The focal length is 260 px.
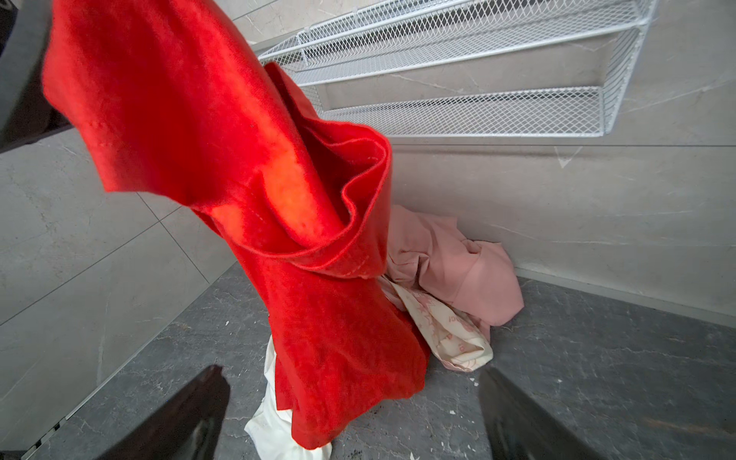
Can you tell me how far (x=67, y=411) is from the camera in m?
0.55

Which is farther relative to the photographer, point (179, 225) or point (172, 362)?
point (179, 225)

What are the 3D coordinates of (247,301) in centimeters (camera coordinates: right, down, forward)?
(-24.5, 15.8, 60.5)

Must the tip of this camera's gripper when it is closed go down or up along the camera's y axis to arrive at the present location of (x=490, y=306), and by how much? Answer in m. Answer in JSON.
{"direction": "down", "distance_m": 0.061}

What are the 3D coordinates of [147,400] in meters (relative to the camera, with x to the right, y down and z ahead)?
(-0.382, 0.299, 0.479)

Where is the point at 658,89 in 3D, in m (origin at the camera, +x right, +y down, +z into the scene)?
(0.338, -0.144, 0.285)

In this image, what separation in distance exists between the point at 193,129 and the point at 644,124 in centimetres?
46.5

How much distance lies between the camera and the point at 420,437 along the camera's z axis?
34.1 cm

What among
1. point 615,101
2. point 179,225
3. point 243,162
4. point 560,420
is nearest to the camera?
point 243,162

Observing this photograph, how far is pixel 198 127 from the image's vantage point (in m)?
0.10

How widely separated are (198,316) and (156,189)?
2.041 feet

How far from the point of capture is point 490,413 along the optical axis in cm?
8.5

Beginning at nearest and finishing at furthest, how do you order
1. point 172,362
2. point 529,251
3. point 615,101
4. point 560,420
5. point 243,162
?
point 243,162 → point 615,101 → point 560,420 → point 529,251 → point 172,362

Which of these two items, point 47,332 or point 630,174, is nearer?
point 630,174

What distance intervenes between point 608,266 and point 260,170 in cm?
56.1

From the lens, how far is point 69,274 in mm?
521

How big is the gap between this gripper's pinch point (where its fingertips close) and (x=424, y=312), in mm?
336

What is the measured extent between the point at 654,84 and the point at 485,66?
0.578 feet

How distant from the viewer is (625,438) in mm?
297

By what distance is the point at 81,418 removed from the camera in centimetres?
48.5

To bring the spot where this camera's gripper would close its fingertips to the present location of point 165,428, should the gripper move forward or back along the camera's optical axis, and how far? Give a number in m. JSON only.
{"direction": "back", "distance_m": 0.029}

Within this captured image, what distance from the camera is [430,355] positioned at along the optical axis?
41.6 centimetres

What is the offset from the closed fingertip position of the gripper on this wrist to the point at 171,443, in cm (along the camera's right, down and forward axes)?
(-4.5, 0.1, -2.9)

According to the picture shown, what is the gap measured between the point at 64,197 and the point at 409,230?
26.27 inches

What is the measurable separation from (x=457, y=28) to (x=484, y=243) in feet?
1.06

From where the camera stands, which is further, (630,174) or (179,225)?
(179,225)

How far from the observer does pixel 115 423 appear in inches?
18.16
